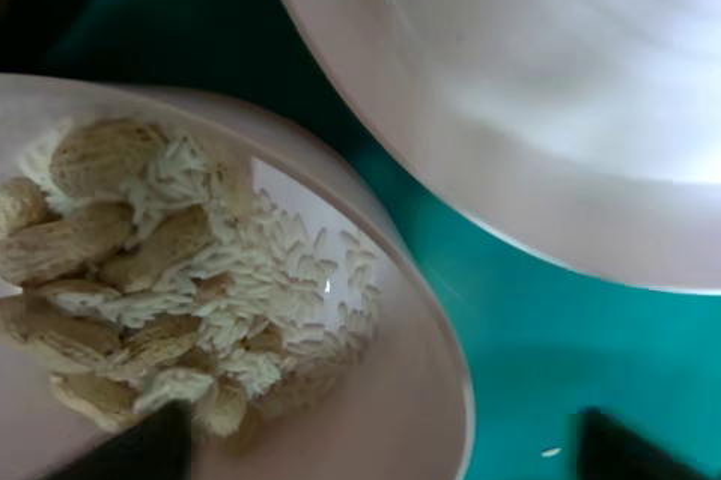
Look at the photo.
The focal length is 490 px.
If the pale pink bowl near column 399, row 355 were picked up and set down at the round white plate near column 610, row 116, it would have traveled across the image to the right.
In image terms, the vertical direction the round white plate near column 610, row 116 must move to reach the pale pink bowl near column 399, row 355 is down.
